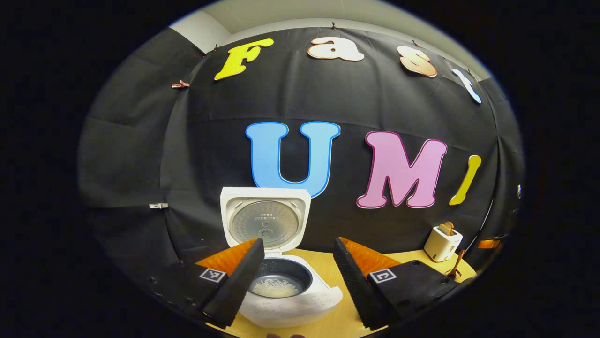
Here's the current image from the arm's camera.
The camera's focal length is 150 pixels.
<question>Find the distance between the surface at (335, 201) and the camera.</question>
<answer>53.3 centimetres.</answer>
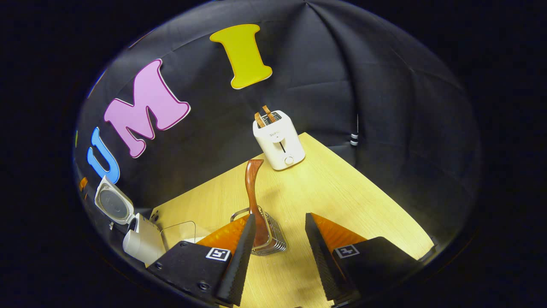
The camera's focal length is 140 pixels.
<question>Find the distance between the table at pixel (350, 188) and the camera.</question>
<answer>27.1 centimetres.</answer>
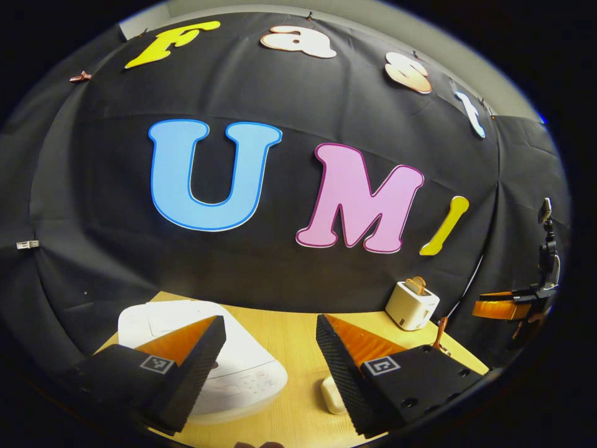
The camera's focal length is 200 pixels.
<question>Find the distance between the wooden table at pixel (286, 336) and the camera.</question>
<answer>55.4 centimetres.</answer>
